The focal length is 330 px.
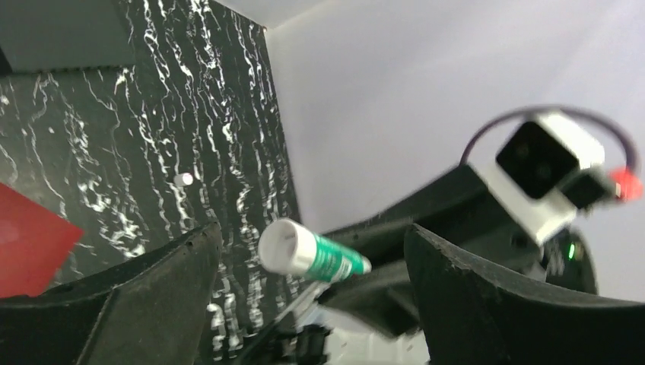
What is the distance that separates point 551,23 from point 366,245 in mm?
718

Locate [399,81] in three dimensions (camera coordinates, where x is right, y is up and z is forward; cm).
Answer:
(20.1, 25.1, 79.2)

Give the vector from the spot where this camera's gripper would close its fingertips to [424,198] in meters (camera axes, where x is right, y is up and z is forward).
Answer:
(0.067, 0.010, 0.048)

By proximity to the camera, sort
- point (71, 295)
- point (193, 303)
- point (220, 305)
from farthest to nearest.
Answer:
point (220, 305)
point (193, 303)
point (71, 295)

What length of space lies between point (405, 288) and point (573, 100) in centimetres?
69.0

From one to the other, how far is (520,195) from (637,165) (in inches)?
24.25

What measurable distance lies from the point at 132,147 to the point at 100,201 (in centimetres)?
9.4

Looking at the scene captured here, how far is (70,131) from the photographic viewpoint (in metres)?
0.400

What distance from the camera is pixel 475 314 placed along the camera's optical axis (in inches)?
3.19

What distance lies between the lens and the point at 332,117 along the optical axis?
0.875 metres

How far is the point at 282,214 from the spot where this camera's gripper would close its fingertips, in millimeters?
680

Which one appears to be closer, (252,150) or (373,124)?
(252,150)

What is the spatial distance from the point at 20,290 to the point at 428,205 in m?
0.406

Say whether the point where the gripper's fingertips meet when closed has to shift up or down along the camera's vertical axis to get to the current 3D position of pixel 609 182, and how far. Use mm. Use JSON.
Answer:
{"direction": "up", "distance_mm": 19}

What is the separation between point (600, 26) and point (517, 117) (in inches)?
7.94

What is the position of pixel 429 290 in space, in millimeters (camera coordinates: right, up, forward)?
(39, -36, 113)

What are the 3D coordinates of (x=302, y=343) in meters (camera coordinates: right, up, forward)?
(-0.028, -0.308, 0.640)

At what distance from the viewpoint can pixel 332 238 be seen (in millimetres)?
167

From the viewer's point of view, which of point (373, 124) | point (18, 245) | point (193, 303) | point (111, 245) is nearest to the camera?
point (193, 303)

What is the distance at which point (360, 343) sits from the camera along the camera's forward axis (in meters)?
0.589

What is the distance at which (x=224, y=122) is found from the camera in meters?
0.669

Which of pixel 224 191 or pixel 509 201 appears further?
pixel 224 191

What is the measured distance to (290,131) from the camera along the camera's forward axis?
0.908 m

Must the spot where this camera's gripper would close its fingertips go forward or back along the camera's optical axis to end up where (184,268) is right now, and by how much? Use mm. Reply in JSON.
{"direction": "back", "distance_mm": 43}

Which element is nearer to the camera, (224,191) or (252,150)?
(224,191)

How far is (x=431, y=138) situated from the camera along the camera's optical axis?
0.778 metres

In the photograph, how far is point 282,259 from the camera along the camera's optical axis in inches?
4.78
